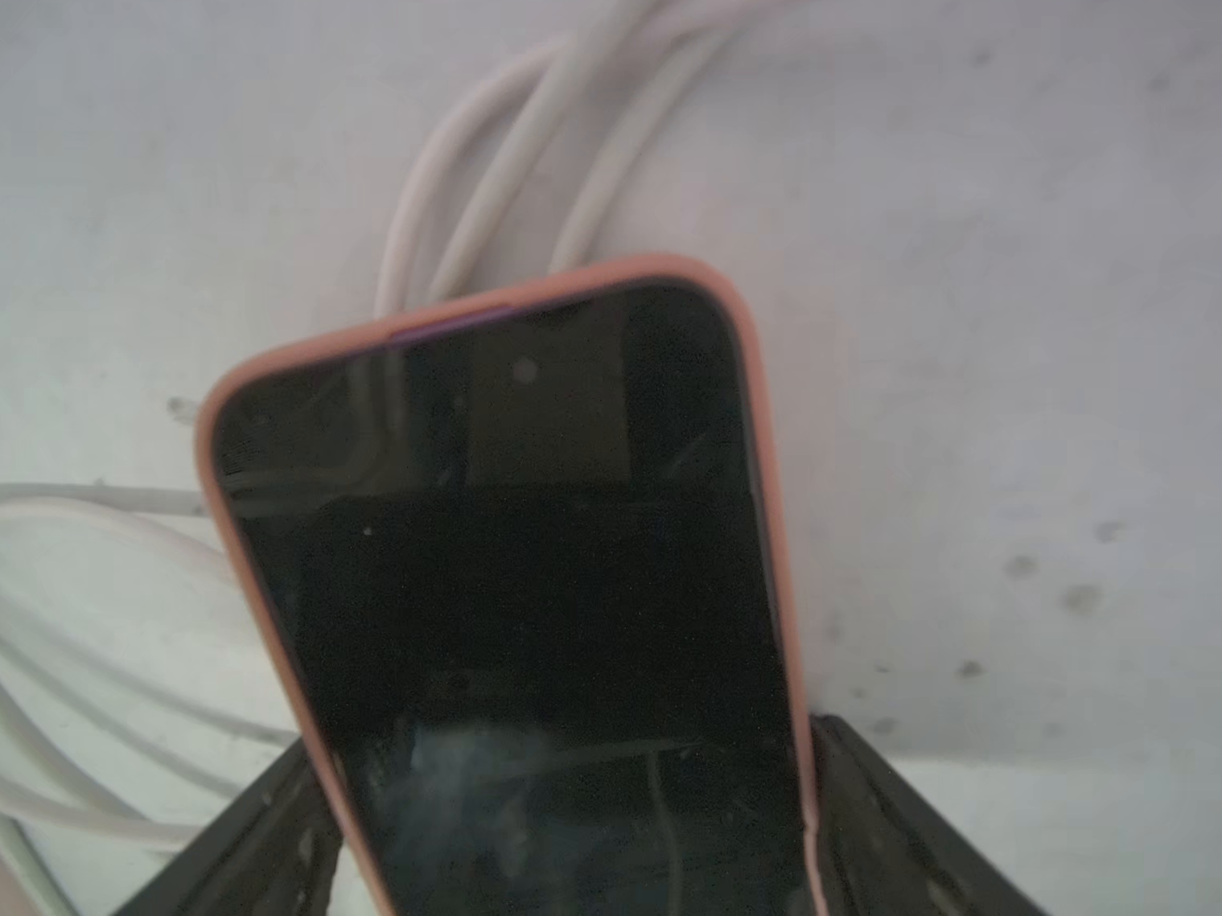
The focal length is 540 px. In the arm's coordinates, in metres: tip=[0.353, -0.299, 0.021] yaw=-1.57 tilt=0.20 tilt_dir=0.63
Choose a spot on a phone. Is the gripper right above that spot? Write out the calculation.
Phone: at (625, 733)
Spot straight below the gripper: (547, 739)
Offset right in the image ≈ 0.012 m
Offset up in the image ≈ 0.016 m
Image right, in the arm's axes = (cos(yaw), sin(yaw)) = (cos(-1.57), sin(-1.57)) = (0.001, -1.000)
Image up, in the arm's axes = (-sin(yaw), cos(yaw)) = (1.000, 0.001)
Move = offset right × image right + offset up × image up = 0.012 × (0.001, -1.000) + 0.016 × (1.000, 0.001) = (0.016, -0.012) m
New position = tip + move = (0.353, -0.299) + (0.016, -0.012) = (0.369, -0.311) m
Length of the move = √(0.016² + (-0.012)²) = 0.02000 m
Lined up (within 0.02 m)? 0.02000 ≥ 0.02, so no
